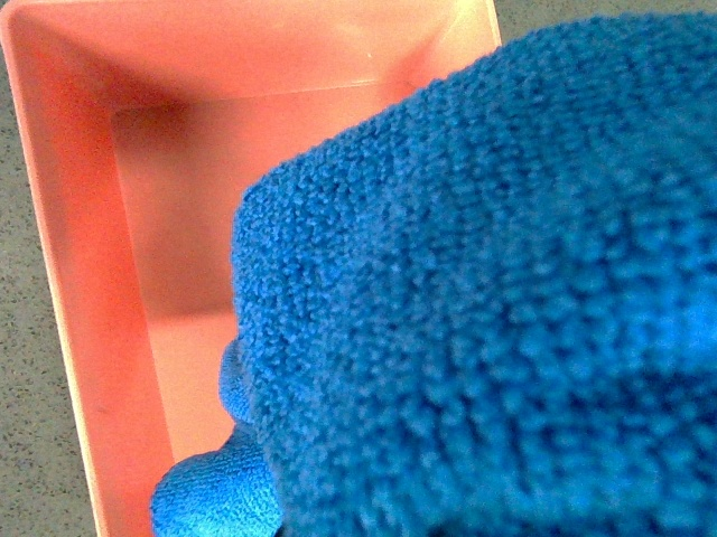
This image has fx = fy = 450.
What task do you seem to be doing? I seem to be moving a blue fuzzy cloth into or out of an orange bin.
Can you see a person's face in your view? No, no face is visible.
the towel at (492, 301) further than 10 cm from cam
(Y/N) N
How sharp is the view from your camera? It is somewhat soft and grainy, with the closest parts of the view blurred.
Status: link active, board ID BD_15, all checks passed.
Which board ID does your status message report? BD_15
